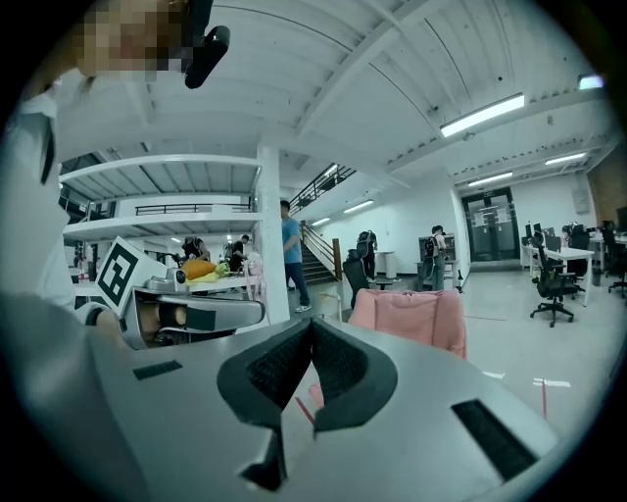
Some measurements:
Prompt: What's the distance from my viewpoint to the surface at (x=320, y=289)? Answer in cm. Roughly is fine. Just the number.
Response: 356

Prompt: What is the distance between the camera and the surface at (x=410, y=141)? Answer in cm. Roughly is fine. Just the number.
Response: 193

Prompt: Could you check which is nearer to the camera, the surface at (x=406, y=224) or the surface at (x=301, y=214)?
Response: surface at (x=406, y=224)

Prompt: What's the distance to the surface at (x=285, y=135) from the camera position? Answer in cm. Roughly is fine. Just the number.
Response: 164

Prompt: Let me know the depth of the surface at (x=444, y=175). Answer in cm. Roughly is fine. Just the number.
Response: 264

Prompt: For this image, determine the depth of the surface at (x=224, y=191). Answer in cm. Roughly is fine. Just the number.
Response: 134

